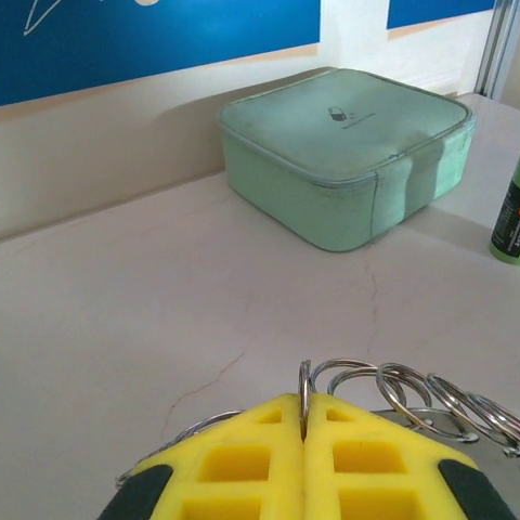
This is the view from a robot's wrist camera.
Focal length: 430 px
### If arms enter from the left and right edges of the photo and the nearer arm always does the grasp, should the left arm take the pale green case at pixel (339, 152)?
No

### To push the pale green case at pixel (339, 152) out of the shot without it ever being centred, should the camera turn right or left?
Left

